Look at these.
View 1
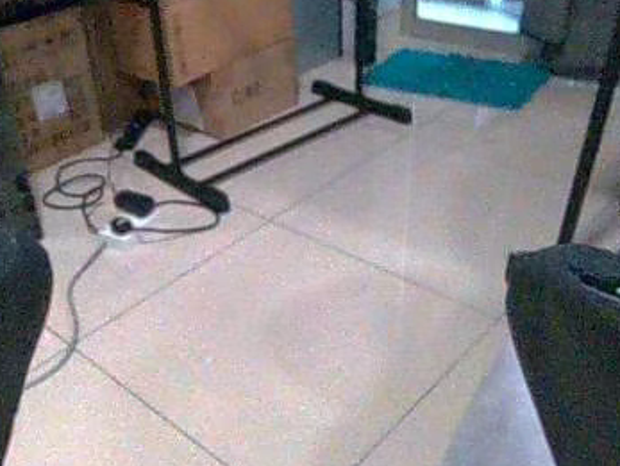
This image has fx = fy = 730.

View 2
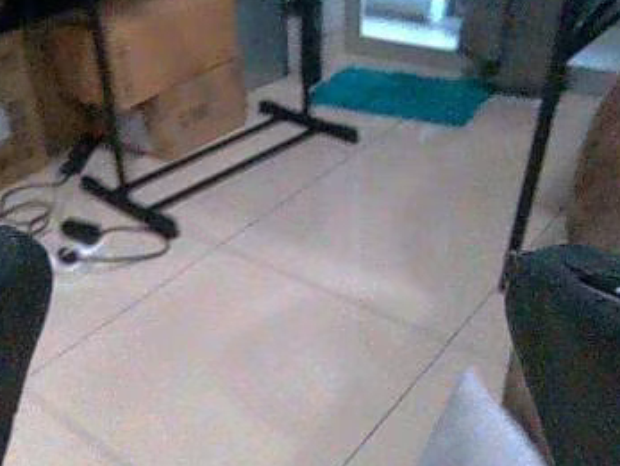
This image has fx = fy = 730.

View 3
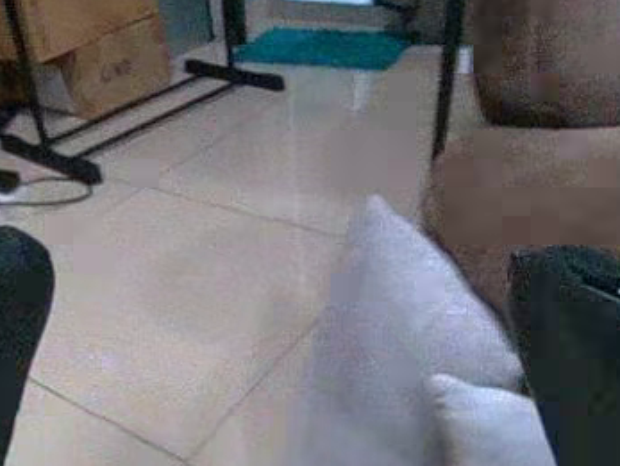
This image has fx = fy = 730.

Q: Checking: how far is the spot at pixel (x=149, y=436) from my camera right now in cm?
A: 96.7 cm
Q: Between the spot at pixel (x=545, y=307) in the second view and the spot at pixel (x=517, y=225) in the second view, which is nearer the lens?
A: the spot at pixel (x=545, y=307) in the second view
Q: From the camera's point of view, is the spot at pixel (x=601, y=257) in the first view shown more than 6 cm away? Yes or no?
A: yes
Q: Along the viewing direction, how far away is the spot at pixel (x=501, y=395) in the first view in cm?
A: 73.6 cm
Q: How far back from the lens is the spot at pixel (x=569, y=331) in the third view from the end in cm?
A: 8.9 cm
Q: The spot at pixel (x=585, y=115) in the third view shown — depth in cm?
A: 82.5 cm
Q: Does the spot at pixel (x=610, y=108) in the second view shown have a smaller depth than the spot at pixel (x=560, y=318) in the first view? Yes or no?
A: no
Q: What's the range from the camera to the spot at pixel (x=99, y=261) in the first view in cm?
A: 154.6 cm
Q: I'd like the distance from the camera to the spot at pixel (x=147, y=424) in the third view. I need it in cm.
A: 98.5 cm
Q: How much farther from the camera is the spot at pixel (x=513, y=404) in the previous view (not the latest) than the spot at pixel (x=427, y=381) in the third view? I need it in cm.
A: 29.5 cm
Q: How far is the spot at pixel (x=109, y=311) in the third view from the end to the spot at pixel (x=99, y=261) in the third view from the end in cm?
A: 17.8 cm
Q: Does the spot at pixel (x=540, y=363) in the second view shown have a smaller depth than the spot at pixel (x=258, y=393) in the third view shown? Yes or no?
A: yes
